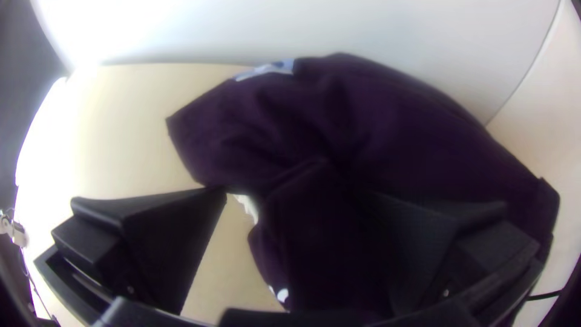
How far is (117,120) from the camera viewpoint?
11.33 inches

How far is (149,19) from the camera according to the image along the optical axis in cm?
37.0

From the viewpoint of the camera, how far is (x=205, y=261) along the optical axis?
0.180 metres

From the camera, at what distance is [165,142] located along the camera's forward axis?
0.257 m

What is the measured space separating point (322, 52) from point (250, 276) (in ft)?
1.251

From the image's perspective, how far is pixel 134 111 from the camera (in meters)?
0.294

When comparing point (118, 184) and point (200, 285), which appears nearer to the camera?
point (200, 285)

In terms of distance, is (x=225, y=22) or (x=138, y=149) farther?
(x=225, y=22)

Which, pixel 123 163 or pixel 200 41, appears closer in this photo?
pixel 123 163

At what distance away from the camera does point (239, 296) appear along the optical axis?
0.529 ft

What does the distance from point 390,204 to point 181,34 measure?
529 millimetres

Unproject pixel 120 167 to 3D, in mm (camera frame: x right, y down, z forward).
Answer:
(-265, 44, 239)

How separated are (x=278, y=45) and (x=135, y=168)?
1.117 feet

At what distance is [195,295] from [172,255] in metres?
0.174

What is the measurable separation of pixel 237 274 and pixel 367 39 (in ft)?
1.320

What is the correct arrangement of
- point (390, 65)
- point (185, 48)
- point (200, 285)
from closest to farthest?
point (200, 285)
point (390, 65)
point (185, 48)

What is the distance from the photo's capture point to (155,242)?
49 millimetres

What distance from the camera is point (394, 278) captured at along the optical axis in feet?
0.206

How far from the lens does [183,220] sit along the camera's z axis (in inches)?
2.59

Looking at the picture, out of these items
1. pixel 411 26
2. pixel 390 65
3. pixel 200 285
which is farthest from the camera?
pixel 390 65

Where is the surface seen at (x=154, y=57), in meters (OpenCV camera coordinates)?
(-0.408, -0.244, 0.489)

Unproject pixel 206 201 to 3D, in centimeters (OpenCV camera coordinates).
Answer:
(-3.7, 2.8, 8.4)

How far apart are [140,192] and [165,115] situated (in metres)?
0.125
